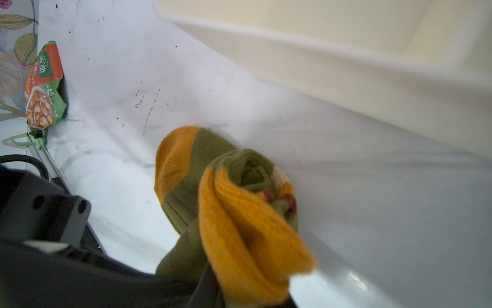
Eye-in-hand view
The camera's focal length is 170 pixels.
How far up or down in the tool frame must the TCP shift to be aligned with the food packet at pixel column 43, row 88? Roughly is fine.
up 4 cm
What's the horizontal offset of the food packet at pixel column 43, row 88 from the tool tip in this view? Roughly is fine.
left 31 cm
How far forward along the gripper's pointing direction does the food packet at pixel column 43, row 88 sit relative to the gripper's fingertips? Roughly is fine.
23 cm
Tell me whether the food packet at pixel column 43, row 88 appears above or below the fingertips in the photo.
above
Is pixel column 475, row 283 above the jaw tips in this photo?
no
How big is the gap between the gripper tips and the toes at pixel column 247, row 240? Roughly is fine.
4 cm
